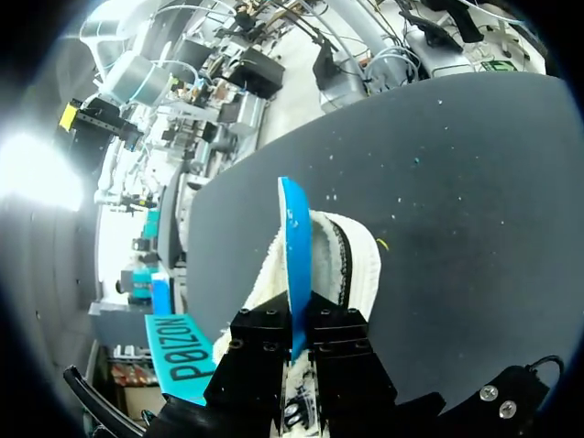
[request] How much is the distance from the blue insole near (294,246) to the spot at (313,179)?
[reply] Around 13 cm
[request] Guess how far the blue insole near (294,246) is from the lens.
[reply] Around 9 cm
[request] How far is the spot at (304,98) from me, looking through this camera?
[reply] Around 142 cm
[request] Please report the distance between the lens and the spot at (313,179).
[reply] Around 21 cm
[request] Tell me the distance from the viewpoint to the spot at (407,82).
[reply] Around 62 cm
